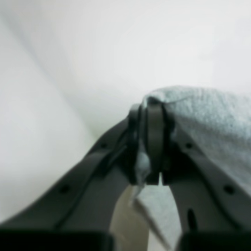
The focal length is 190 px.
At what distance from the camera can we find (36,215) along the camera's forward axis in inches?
2.24

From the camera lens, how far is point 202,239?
3.8 cm

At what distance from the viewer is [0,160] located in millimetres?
329

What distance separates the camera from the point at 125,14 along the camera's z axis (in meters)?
0.303

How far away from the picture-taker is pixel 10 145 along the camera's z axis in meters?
0.339
